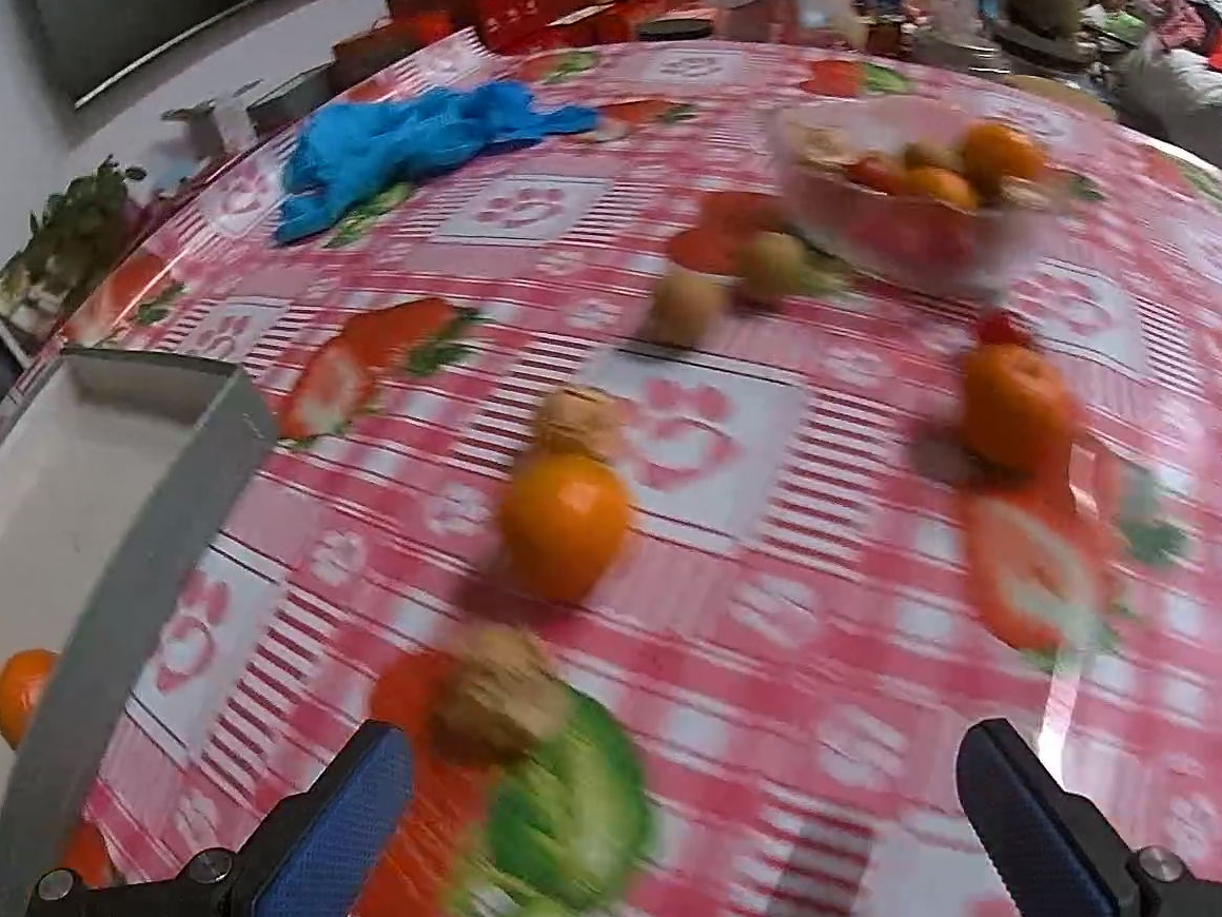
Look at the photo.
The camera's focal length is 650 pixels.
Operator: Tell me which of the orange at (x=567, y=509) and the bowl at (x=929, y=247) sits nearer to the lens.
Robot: the orange
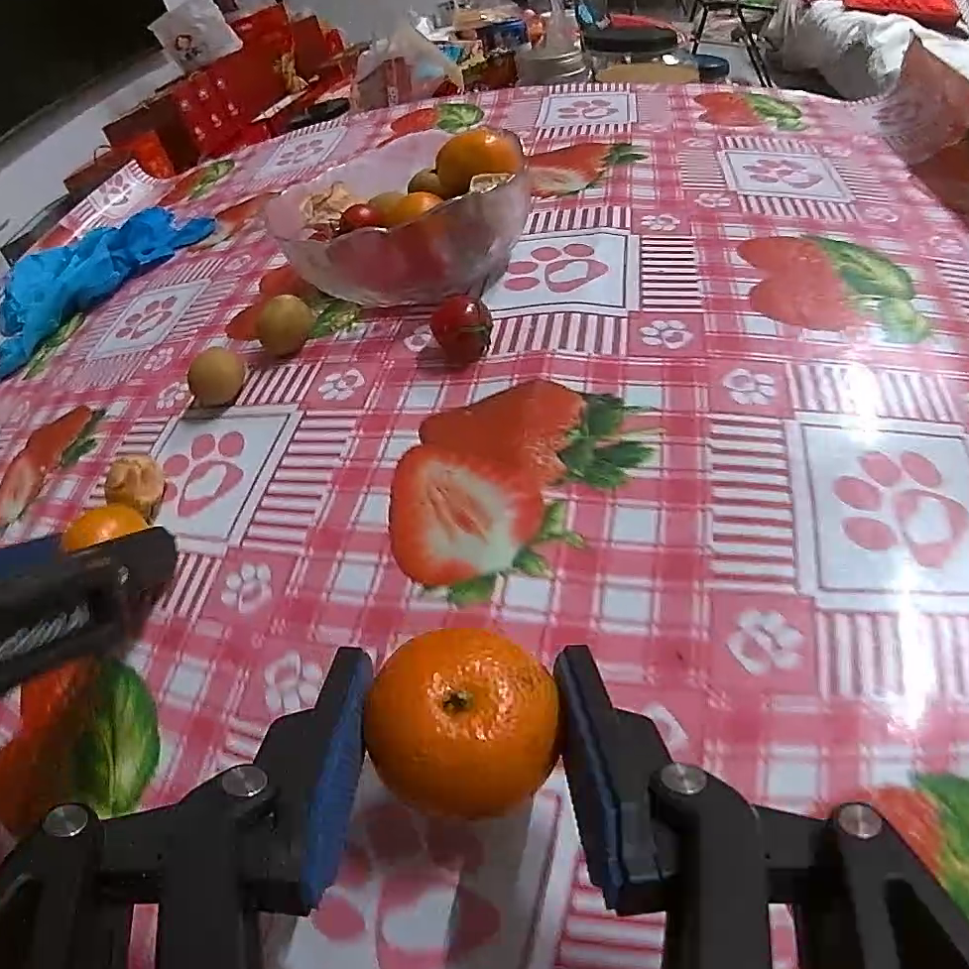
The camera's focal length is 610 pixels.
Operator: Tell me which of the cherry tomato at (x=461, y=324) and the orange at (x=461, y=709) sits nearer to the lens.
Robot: the orange
